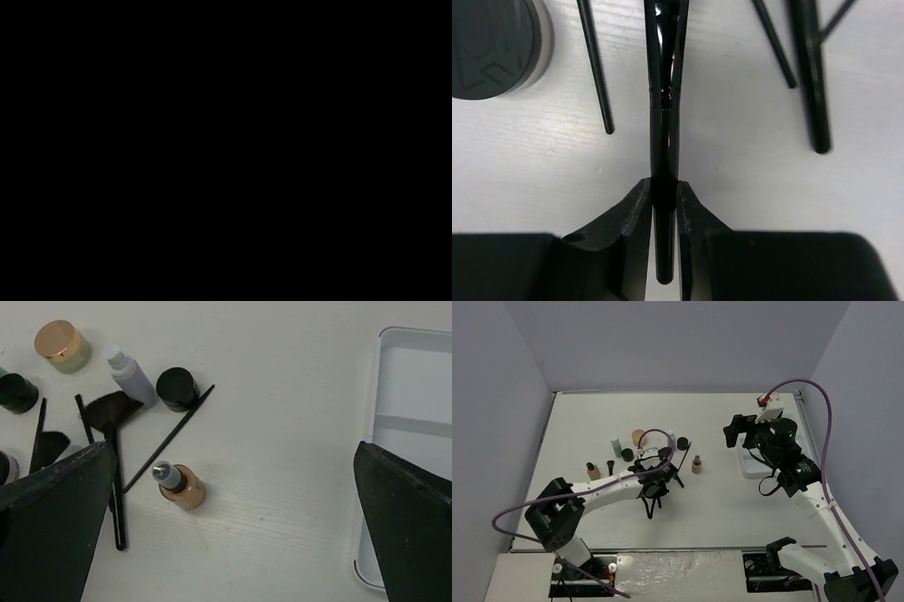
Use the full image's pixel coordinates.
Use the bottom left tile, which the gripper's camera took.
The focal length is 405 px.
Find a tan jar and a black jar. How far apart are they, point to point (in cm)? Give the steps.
Tan jar: at (61, 344), depth ≈ 49.8 cm
Black jar: at (177, 388), depth ≈ 46.1 cm
Difference in the image plane ≈ 15.8 cm
Depth difference = 49.8 − 46.1 = 3.7 cm
Distance = √(difference in the image plane² + depth difference²) = √(15.8² + 3.7²) = 16.2 cm
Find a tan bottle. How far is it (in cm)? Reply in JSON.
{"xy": [182, 488], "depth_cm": 37.9}
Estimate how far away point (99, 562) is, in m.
0.421
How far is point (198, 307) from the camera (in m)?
0.545
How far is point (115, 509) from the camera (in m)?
0.435
